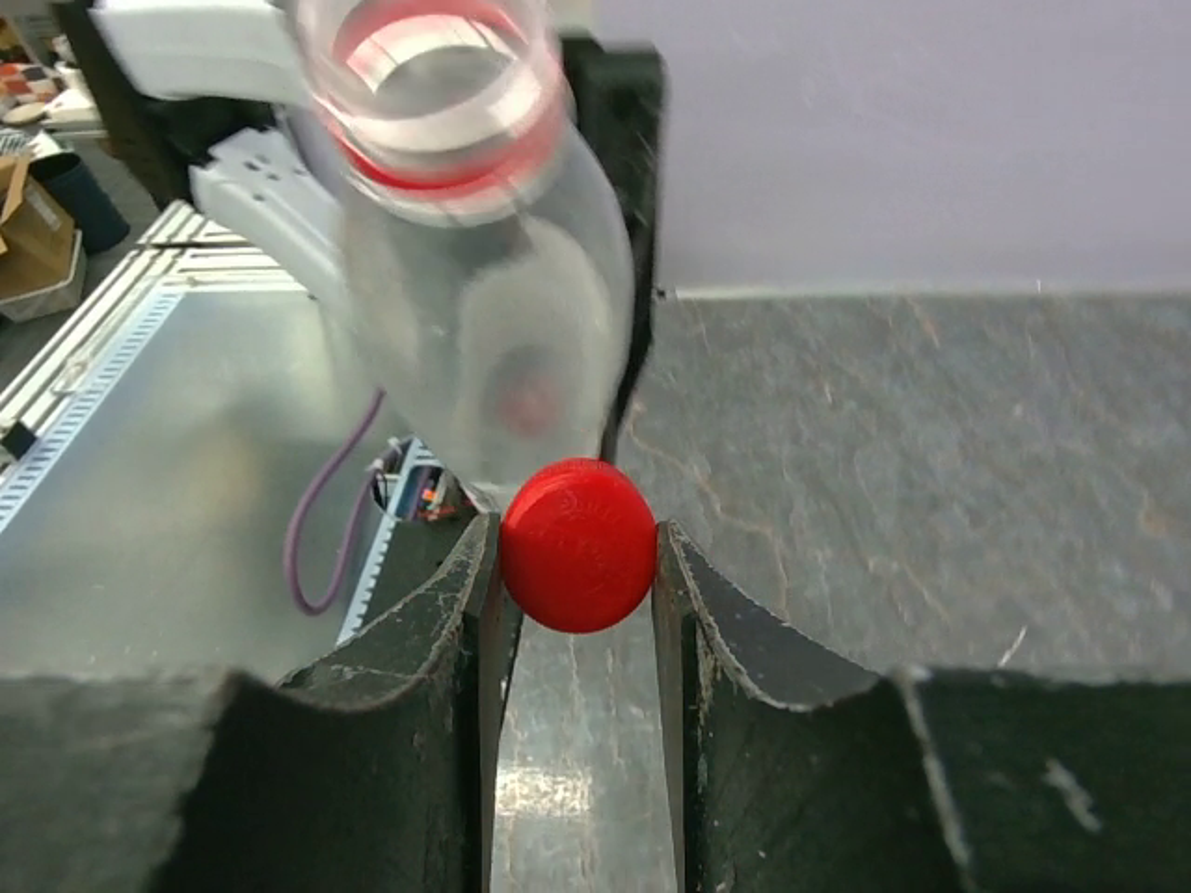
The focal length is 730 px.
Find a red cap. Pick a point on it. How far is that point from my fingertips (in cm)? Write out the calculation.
Where the fingertips would meet: pixel (581, 535), depth ≈ 14.9 cm
Red cap: pixel (577, 529), depth ≈ 13.5 cm
Forward = object depth - fingertip depth = 13.5 - 14.9 = -1.4 cm
Right of the fingertips ≈ -0.1 cm
Down from the fingertips ≈ -0.3 cm
Distance = √(forward² + right² + down²) = √((-1.4)² + (-0.1)² + (-0.3)²) = 1.4 cm
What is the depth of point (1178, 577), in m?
0.48
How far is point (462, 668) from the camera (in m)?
0.08
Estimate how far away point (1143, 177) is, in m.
0.66
